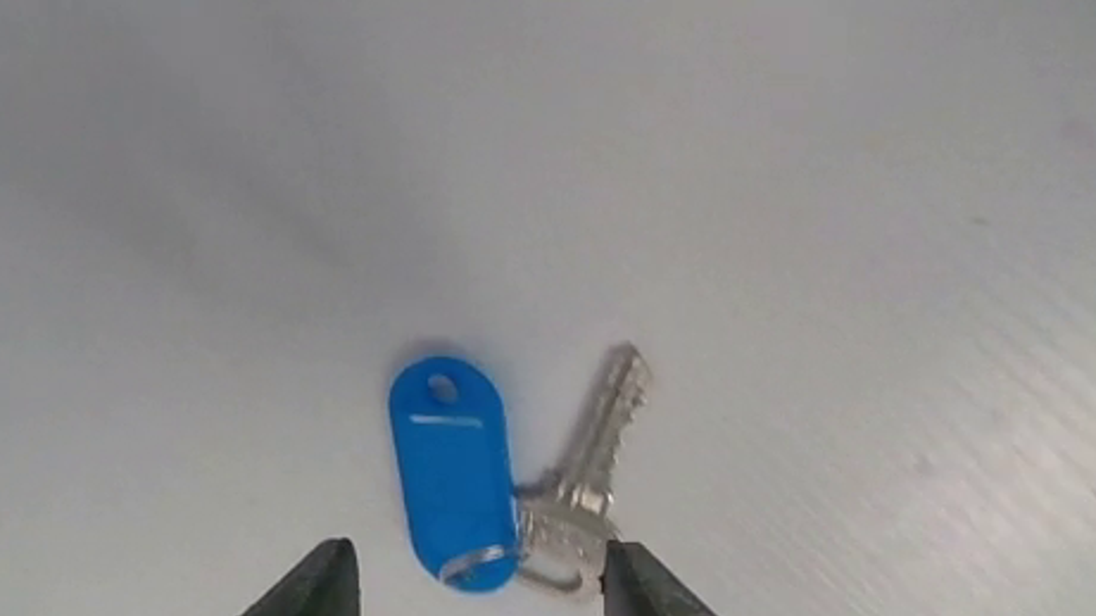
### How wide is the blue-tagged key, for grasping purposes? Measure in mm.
20

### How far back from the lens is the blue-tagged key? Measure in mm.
184

